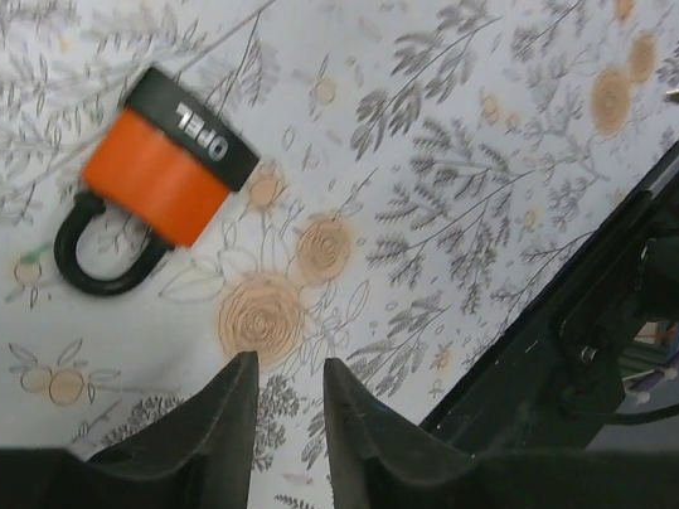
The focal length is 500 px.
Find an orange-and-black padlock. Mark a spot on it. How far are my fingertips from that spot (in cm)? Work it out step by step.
Where the fingertips would meet: pixel (289, 366), depth ~ 14.9 cm
Orange-and-black padlock: pixel (170, 160), depth ~ 15.3 cm
Ahead = object depth - fingertip depth = 15.3 - 14.9 = 0.4 cm
Right of the fingertips ~ -3.7 cm
Down from the fingertips ~ -6.3 cm
Distance = sqrt(ahead**2 + right**2 + down**2) = sqrt(0.4**2 + (-3.7)**2 + (-6.3)**2) = 7.3 cm
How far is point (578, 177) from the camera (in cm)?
29.5
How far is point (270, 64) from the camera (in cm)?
18.8
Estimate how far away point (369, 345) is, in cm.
23.6
